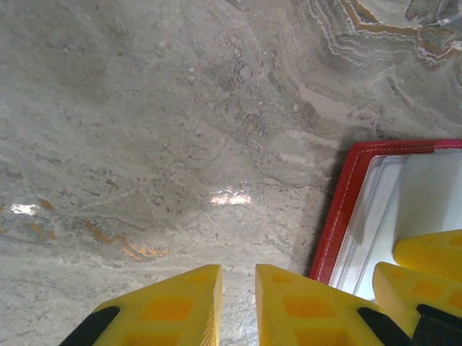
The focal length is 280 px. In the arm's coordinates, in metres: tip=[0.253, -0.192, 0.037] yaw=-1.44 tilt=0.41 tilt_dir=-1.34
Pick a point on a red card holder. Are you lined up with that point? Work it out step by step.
Red card holder: pixel (359, 156)
Where the gripper would land: (213, 237)
Offset right in the image ≈ 0.064 m
Offset up in the image ≈ 0.028 m
Image right, in the arm's axes = (cos(yaw), sin(yaw)) = (cos(-1.44), sin(-1.44)) = (0.130, -0.991)
Image up, in the arm's axes = (-sin(yaw), cos(yaw)) = (0.991, 0.130)
Move = offset right * image right + offset up * image up = 0.064 * (0.130, -0.991) + 0.028 * (0.991, 0.130) = (0.036, -0.060) m
Target = tip + move = (0.253, -0.192) + (0.036, -0.060) = (0.289, -0.252) m
Distance to move = sqrt(0.036^2 + (-0.060)^2) = 0.070 m
Lined up (within 0.02 m)? 0.070 >= 0.02, so no
